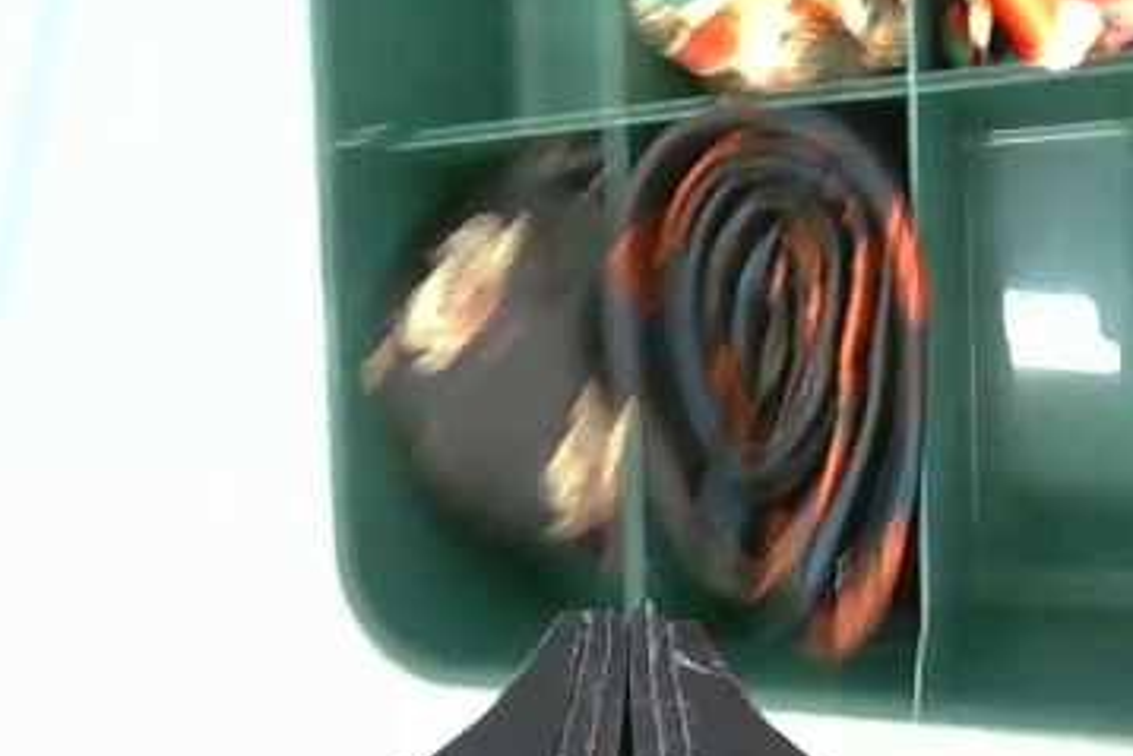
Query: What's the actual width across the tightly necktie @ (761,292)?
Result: ~5.9 cm
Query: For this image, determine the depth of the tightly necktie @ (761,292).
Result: ~25.2 cm
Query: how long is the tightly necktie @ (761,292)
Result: ~9.4 cm
